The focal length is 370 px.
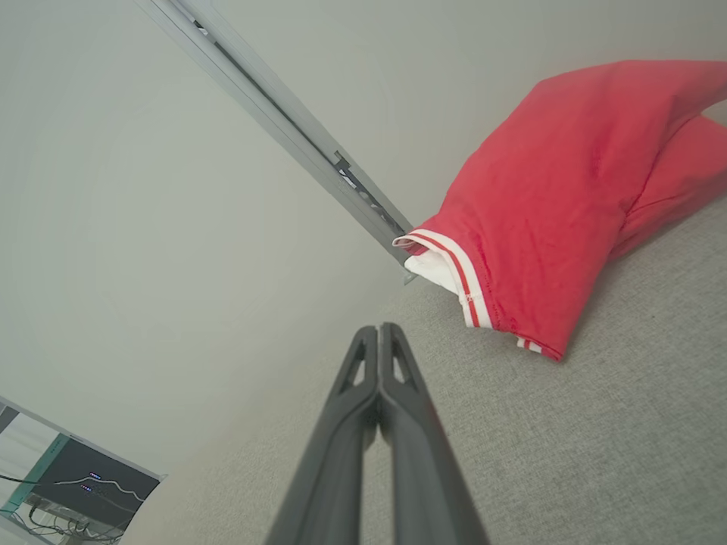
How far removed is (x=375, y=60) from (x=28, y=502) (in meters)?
1.840

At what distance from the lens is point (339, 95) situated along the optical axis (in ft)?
2.073

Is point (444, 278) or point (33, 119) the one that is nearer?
point (444, 278)

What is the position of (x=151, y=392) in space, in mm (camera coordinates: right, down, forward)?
(-506, 287, 877)

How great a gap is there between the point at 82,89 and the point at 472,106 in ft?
2.110

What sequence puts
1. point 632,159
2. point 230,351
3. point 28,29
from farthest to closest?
point 230,351 → point 28,29 → point 632,159

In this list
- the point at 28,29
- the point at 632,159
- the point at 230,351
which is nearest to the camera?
the point at 632,159

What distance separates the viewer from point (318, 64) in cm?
61.6

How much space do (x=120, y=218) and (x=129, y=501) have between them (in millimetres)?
1198

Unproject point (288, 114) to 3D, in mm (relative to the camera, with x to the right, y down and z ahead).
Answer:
(-127, -267, 657)

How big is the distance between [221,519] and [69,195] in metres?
0.657

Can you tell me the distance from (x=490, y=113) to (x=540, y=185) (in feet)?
1.346

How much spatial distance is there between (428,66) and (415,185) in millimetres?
183

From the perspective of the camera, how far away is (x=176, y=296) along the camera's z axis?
0.788 metres

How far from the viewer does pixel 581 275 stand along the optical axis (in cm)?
23.1

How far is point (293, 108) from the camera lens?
2.139ft

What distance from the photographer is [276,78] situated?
0.632 meters

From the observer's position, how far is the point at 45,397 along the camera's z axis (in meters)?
0.875

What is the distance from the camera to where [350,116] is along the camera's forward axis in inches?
25.32

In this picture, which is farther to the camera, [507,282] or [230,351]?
[230,351]

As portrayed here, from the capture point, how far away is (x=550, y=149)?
10.83 inches

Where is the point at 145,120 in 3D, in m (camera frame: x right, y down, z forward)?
(-0.372, -0.258, 0.660)

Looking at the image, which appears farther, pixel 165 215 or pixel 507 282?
pixel 165 215
